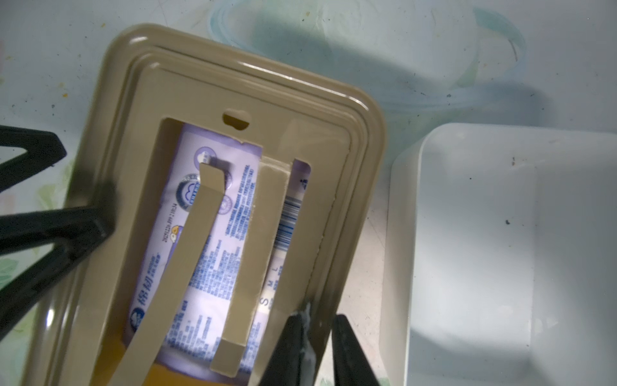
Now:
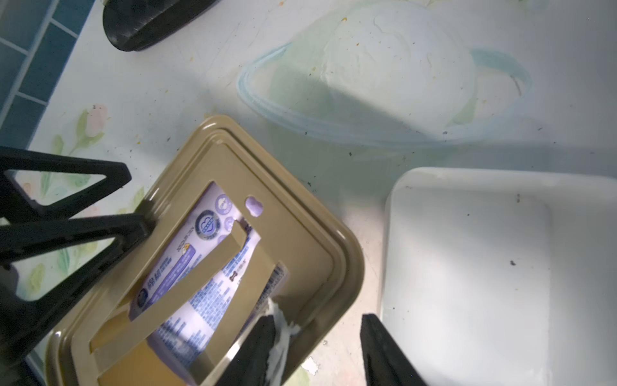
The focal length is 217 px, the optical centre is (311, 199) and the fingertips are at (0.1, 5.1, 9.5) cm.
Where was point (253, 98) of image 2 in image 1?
[232, 43]
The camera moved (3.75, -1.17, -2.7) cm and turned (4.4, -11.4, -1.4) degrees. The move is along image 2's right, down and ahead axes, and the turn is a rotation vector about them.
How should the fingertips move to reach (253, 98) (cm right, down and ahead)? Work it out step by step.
In image 1: (232, 43)
Lens distortion: small
With the camera's turn undone = (232, 43) rotated by (-4.4, 11.4, 1.4) degrees = (284, 72)
Parallax in x = 284 - 253 = 31 px
Pixels from centre = 284 - 311 = -27 px
Depth = (focal length × move right - pixels from centre × move ahead) / parallax = (217 × 3.75 - (-27) × (-2.7)) / 31 = (813.75 - 72.9) / 31 = 740.85 / 31 = 23.9 cm
Right of the camera ≈ -6.4 cm
Down from the camera ≈ -10.4 cm
From the fingertips = (right, down, depth) - fingertips = (-6.4, -10.4, 23.9) - (0.1, 5.1, 9.5) = (-6.5, -15.5, 14.4) cm
Between the fingers? no
